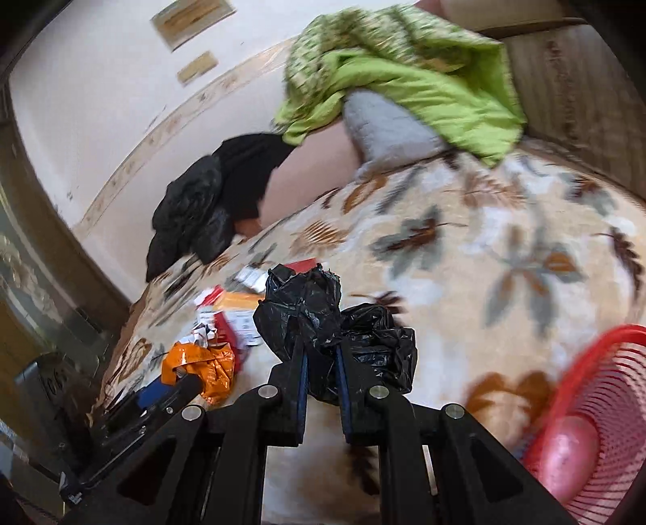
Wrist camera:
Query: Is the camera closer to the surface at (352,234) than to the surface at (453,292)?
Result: nope
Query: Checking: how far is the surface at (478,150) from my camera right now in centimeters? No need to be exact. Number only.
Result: 41
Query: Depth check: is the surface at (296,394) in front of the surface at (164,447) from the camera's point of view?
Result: nope
